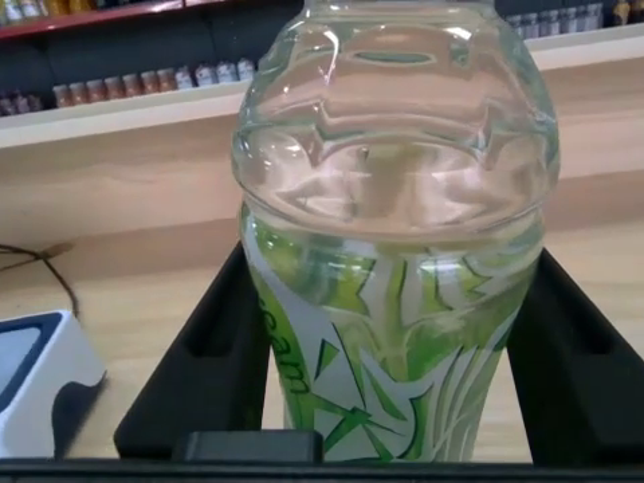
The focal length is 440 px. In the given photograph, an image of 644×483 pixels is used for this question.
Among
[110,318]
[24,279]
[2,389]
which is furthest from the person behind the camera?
[24,279]

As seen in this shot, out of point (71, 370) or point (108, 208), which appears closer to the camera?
point (71, 370)

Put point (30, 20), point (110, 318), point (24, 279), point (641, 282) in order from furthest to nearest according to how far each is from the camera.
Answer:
point (30, 20) → point (24, 279) → point (110, 318) → point (641, 282)

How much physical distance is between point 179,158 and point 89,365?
0.322 meters

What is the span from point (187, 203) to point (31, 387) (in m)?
0.368

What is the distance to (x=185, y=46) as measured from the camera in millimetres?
2004

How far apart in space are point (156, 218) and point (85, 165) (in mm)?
113

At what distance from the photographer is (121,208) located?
0.649 meters

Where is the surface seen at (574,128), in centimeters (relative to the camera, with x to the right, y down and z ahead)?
(30.1, -13.5, 50.3)

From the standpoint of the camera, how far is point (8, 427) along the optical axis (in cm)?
27.5

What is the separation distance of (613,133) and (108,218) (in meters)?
0.678

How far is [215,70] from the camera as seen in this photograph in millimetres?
1904

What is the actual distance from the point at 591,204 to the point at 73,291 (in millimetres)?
598

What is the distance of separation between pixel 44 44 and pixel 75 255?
183.0cm

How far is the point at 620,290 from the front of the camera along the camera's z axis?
0.352 m

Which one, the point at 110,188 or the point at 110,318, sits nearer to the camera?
the point at 110,318

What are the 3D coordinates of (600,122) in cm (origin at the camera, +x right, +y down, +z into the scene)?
(32.8, -14.0, 49.7)

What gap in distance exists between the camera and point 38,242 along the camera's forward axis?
67.9 cm

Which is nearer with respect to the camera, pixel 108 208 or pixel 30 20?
pixel 108 208

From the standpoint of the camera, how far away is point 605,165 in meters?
0.521

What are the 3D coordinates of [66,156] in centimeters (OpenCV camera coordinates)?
(-34.0, -11.4, 61.7)

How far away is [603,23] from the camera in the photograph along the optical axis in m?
1.597

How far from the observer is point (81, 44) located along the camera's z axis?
79.00 inches
